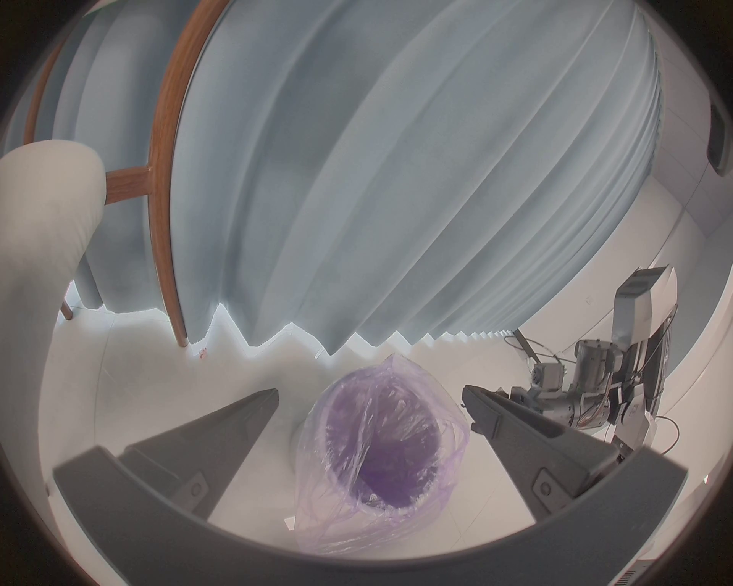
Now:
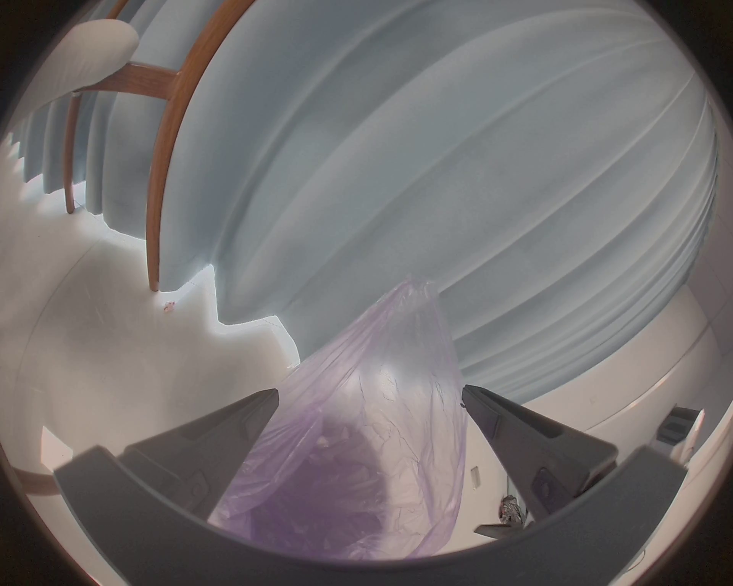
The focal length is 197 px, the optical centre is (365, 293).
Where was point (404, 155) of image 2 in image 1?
[358, 169]
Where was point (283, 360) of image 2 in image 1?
[310, 353]
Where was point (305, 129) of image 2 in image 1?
[269, 170]
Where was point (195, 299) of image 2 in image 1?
[222, 337]
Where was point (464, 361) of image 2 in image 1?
[457, 303]
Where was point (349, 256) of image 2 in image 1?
[337, 254]
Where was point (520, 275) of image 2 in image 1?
[477, 223]
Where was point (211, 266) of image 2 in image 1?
[221, 304]
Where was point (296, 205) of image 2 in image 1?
[291, 238]
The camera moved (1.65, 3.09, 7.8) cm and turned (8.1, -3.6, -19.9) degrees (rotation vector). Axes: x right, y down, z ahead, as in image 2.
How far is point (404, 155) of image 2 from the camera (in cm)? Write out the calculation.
Same point in image 1: (358, 169)
Lens distortion: too large to triangulate
Depth by eye ≈ 20.2 cm
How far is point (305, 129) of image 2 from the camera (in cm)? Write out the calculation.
Same point in image 1: (269, 170)
Lens distortion: too large to triangulate
Depth by eye ≈ 20.8 cm
